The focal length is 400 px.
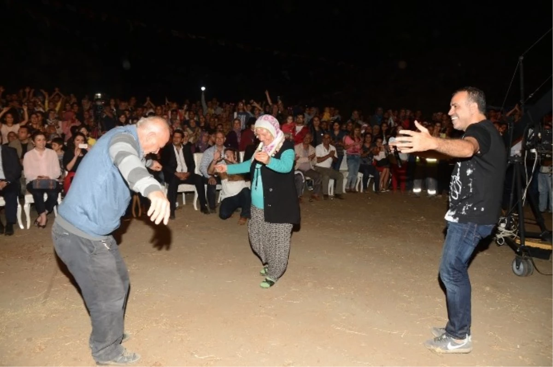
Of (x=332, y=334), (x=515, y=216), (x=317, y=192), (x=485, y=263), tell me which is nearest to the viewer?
(x=332, y=334)

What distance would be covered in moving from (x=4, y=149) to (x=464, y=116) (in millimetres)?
7085

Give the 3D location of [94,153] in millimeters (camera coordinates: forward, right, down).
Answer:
(2791, -1268, -212)

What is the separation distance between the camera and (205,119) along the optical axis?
39.9 ft

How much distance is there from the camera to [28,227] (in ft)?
22.2

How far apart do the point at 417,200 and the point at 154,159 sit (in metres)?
6.42

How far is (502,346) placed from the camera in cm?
358

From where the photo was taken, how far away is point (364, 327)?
12.6ft

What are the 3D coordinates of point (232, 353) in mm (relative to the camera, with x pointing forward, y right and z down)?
(3369, -367, 1435)

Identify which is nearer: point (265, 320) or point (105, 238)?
point (105, 238)

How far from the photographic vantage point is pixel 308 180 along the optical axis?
1012 centimetres

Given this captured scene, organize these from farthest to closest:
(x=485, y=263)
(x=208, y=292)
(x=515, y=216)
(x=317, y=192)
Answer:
1. (x=317, y=192)
2. (x=515, y=216)
3. (x=485, y=263)
4. (x=208, y=292)

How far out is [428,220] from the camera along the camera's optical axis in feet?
26.4

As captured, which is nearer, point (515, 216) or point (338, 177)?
point (515, 216)

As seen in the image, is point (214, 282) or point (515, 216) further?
point (515, 216)

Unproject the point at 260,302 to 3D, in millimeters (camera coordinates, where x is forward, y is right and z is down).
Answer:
(4328, -177, 1286)

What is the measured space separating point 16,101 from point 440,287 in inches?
438

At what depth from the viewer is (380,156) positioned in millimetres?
11453

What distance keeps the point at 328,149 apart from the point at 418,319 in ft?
22.2

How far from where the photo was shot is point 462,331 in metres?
3.39

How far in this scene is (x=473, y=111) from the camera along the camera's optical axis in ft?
10.5

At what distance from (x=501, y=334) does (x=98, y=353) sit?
358 cm

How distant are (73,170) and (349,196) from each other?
643 centimetres
